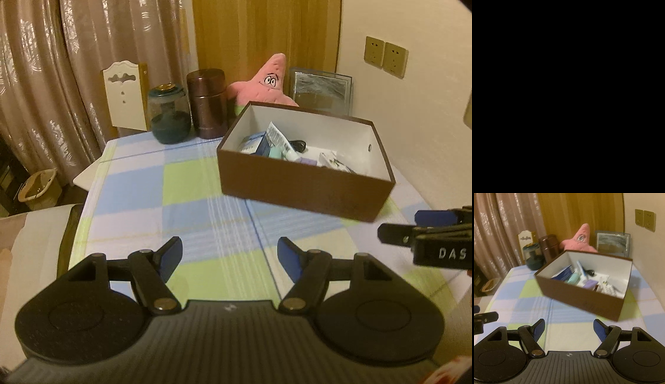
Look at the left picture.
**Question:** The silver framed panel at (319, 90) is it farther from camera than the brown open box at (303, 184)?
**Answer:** yes

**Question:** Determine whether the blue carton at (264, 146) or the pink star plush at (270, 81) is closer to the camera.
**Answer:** the blue carton

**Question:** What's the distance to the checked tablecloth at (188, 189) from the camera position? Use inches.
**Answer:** around 19.7 inches

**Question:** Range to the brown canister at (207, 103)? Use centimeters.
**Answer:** around 57.6 centimeters

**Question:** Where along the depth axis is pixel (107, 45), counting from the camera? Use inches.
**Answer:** around 41.0 inches

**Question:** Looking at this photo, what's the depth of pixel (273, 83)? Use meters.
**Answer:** around 0.598 meters

